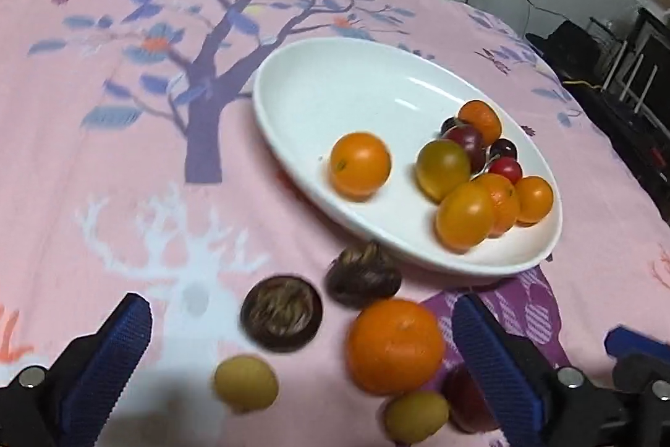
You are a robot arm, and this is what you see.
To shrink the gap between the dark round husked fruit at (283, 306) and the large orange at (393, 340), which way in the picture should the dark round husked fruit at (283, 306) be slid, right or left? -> right
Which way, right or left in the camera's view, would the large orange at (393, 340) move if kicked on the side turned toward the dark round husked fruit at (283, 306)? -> right
